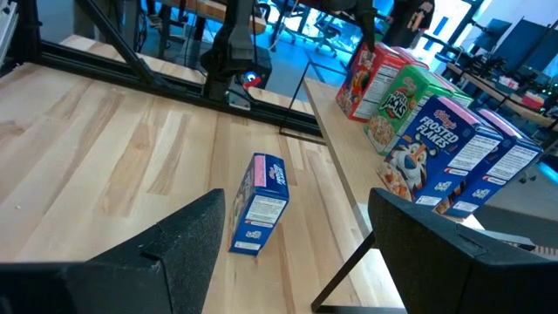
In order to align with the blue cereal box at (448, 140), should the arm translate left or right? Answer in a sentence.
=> In the photo, the blue cereal box at (448, 140) is found to the right of the gripper.
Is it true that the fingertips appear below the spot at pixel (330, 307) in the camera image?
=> No.
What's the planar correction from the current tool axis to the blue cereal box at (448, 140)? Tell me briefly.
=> Shift 16.8 centimetres right and 3.4 centimetres down.
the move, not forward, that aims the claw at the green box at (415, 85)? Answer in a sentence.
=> Depth aside, aligning with the green box at (415, 85) needs a move of 18.0 centimetres right and 0.8 centimetres up.
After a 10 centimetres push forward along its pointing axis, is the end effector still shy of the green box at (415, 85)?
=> yes
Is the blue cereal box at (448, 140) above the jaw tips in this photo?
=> Yes.
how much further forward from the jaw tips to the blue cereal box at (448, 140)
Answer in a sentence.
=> The fingertips would come level with the blue cereal box at (448, 140) after a forward move of 18.3 centimetres.
